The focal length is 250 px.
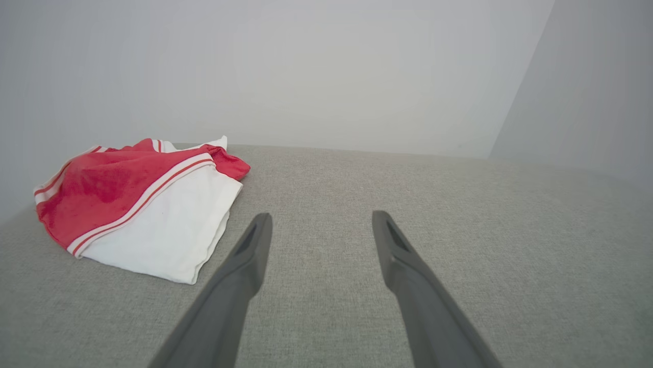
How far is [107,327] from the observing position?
18.0 cm

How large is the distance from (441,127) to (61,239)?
2.491 ft

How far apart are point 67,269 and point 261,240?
10.17 inches

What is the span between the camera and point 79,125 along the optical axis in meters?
0.63

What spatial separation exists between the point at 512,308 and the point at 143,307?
0.31m

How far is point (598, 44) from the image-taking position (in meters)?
0.59

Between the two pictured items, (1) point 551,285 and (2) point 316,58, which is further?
(2) point 316,58

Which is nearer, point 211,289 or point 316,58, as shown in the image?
point 211,289

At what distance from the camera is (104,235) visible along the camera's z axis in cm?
24.2

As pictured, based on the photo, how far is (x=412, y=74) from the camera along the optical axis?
2.021 ft

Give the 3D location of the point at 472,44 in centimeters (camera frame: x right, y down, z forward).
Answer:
(34.8, -30.8, 58.6)

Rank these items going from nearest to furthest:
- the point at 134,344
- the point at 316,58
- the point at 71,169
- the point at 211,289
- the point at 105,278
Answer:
the point at 211,289 < the point at 134,344 < the point at 105,278 < the point at 71,169 < the point at 316,58

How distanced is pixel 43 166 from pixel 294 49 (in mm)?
775

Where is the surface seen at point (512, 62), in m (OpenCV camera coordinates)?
(0.463, -0.278, 0.611)

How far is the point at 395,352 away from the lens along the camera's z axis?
0.18m

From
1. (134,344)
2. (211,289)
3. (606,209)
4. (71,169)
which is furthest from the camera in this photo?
(606,209)

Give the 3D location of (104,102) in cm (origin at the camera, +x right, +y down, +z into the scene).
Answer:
(-53.8, -17.6, 59.7)

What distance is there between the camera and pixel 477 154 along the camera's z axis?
0.73 m

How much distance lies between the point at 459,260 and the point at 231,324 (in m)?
0.24

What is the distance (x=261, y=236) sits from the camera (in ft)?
0.29

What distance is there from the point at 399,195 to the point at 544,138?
67.0 cm

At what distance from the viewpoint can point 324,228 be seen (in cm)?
27.1
